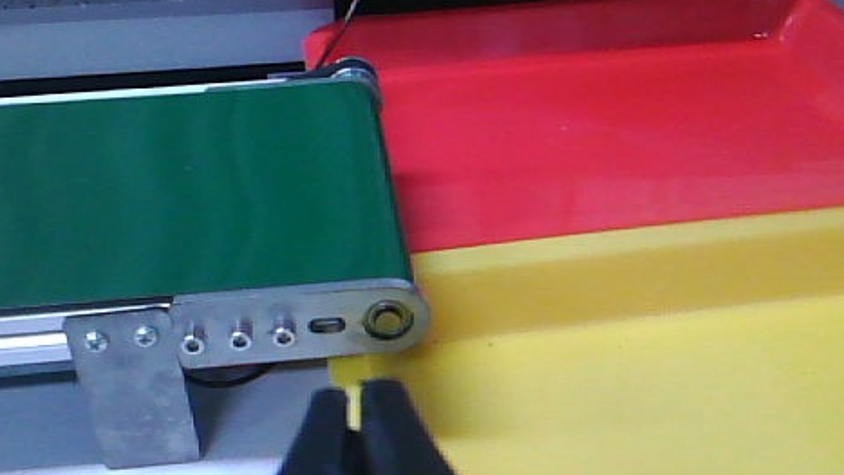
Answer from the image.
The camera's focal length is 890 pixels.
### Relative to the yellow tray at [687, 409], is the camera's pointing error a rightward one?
no

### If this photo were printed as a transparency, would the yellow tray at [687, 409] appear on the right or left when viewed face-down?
left

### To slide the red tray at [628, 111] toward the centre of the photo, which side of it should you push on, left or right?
right

